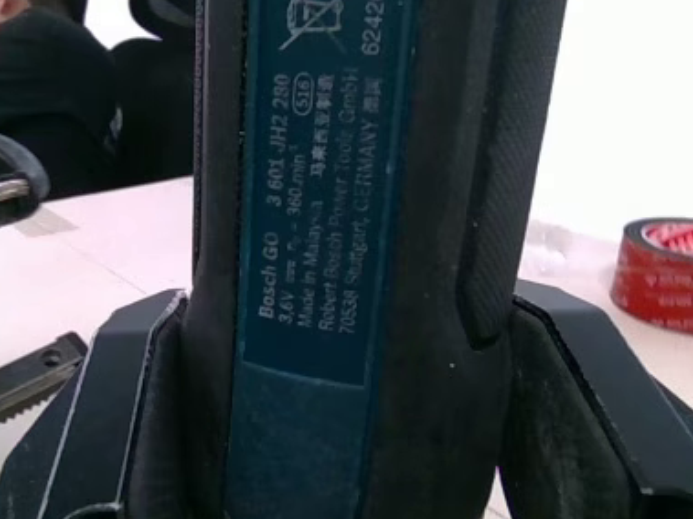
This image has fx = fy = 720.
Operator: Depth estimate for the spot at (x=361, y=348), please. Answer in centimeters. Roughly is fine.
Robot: Maybe 7 cm.
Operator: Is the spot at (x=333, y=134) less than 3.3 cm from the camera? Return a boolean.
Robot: False
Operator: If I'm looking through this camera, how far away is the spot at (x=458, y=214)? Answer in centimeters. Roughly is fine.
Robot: Estimated at 7 cm.
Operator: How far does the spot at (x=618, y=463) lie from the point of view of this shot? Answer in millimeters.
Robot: 62 mm or so.
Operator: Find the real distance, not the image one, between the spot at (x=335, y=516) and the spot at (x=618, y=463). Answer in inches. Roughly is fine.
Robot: I'd say 1 in.
